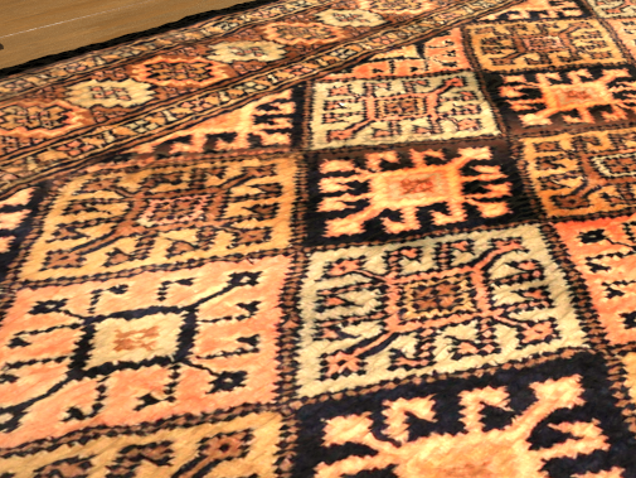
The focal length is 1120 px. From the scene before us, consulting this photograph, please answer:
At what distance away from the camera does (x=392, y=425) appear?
7.46 feet

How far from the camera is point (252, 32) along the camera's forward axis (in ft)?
16.0

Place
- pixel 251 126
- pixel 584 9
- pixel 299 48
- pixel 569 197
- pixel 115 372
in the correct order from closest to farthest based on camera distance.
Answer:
1. pixel 115 372
2. pixel 569 197
3. pixel 251 126
4. pixel 299 48
5. pixel 584 9

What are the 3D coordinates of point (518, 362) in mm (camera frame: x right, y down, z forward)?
(447, 275, 2480)

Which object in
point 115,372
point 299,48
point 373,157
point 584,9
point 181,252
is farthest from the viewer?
point 584,9

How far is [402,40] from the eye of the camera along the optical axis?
15.8 feet

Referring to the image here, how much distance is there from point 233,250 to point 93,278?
0.37 meters

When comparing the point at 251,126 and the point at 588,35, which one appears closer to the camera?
the point at 251,126

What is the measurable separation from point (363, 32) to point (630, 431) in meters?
3.02

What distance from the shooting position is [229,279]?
2836mm

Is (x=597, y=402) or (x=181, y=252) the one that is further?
(x=181, y=252)

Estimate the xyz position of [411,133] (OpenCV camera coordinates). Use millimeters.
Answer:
(317, -360, 3779)

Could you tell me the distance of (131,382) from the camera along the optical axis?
242 cm

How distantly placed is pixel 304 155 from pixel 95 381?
4.45 feet

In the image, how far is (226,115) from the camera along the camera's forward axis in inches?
155

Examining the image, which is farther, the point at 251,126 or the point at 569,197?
the point at 251,126

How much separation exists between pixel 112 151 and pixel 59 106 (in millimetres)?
499

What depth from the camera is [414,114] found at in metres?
3.96

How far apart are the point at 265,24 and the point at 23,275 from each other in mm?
2422

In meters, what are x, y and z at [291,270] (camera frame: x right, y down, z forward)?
(-0.07, 0.08, 2.88)

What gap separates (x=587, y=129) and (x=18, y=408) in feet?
7.46

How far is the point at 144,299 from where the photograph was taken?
2.75 metres

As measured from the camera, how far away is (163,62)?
448 centimetres
